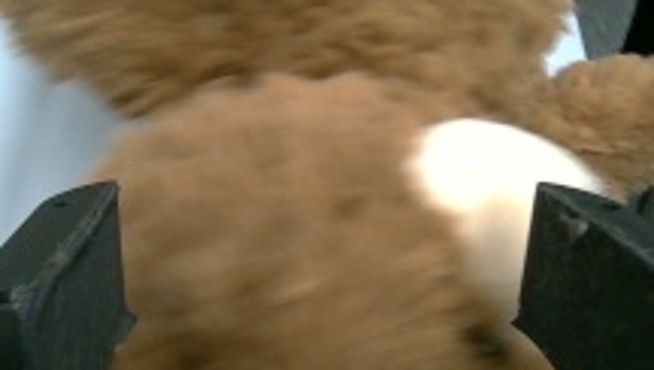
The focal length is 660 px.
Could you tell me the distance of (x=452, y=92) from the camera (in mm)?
161

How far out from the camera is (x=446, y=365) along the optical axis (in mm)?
124

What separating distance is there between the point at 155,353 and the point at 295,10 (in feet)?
0.27

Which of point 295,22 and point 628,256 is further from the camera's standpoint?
point 295,22

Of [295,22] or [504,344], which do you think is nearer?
[504,344]

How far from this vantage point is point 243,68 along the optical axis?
152mm

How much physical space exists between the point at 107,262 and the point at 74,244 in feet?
0.04

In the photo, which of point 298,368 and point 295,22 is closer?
point 298,368

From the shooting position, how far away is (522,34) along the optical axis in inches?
6.92

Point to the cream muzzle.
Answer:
(470, 183)

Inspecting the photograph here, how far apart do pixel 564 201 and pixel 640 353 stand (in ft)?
0.08

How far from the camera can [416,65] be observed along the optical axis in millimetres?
157

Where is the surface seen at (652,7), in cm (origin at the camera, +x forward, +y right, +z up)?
(45.5, 21.4, 11.8)

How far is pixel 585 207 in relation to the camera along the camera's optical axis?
0.09 meters

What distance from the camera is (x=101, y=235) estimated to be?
86mm

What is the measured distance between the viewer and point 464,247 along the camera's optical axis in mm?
127

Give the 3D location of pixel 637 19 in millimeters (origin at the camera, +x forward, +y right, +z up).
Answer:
(476, 214, 115)

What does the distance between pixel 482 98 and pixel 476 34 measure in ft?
0.05
